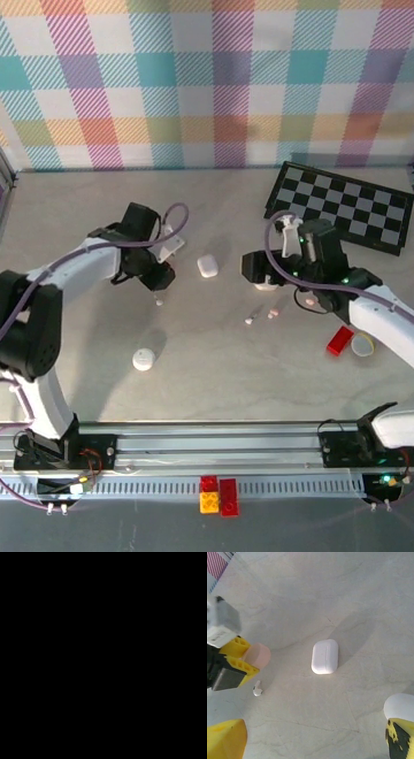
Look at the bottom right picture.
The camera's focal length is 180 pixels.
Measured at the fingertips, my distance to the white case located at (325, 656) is twenty centimetres.
